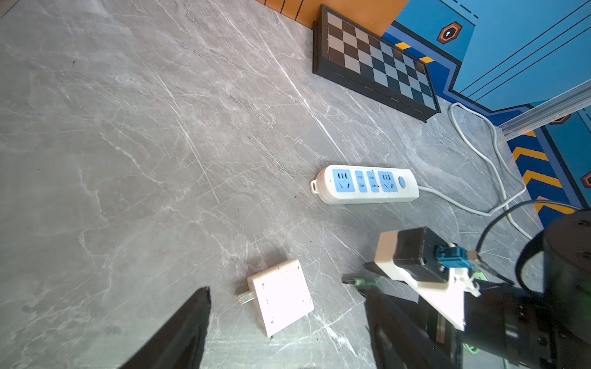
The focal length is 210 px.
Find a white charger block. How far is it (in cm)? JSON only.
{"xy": [280, 287], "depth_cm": 21.7}
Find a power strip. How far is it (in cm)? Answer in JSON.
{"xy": [343, 183], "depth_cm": 30.2}
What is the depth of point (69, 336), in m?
0.17
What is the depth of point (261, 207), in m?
0.27
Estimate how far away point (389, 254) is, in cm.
16.9
